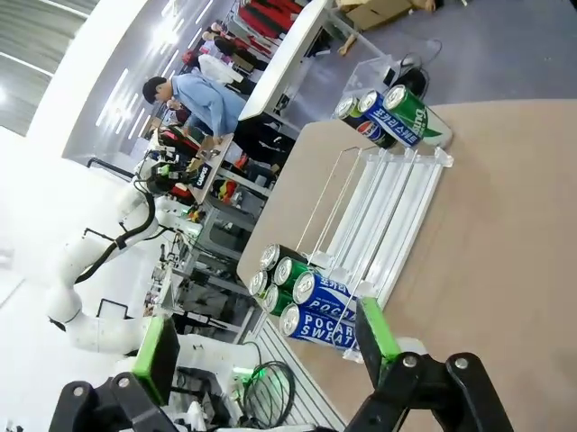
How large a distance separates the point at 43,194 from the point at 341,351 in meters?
4.435

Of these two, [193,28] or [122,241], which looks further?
[193,28]

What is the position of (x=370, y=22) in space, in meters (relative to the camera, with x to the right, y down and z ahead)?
(0.879, -2.185, 3.007)

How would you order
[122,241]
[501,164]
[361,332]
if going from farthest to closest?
[122,241] > [501,164] > [361,332]

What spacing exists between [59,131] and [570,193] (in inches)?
186.23

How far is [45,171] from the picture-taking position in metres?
3.405

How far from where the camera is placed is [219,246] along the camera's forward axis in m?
2.864

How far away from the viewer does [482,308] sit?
37.0cm

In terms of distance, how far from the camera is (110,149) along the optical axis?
221.73 inches

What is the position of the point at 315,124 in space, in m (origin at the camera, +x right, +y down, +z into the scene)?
(0.091, -0.337, 1.075)

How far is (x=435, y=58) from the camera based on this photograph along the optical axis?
81.20 inches

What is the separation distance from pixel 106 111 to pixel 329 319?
17.971ft

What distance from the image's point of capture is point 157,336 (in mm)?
111

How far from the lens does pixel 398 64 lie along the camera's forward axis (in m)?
2.326

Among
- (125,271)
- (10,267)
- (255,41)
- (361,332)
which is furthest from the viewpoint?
(255,41)

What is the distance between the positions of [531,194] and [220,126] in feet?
7.394

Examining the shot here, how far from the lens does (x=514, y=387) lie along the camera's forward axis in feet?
0.932

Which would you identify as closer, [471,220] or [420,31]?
[471,220]

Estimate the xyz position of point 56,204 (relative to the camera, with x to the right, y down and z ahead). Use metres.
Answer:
(-3.063, -0.249, 3.527)

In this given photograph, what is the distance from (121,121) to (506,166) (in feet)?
20.700

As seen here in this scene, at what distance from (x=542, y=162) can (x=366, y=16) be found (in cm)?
335.7

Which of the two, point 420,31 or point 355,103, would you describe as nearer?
point 355,103

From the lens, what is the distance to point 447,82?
186.8 centimetres
